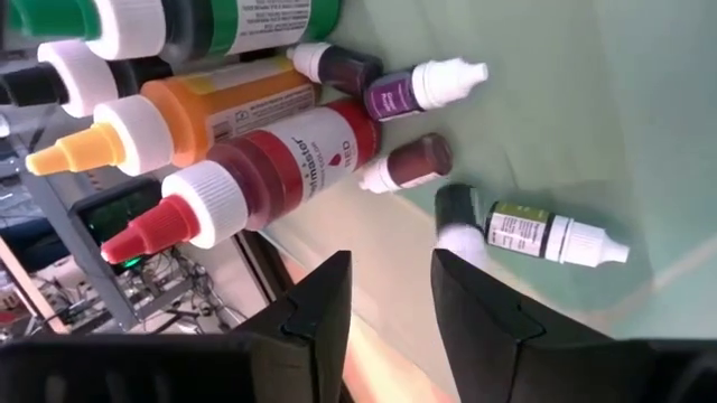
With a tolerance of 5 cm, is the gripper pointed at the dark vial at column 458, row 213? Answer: yes
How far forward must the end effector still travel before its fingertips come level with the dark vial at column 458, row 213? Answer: Around 4.3 cm forward.
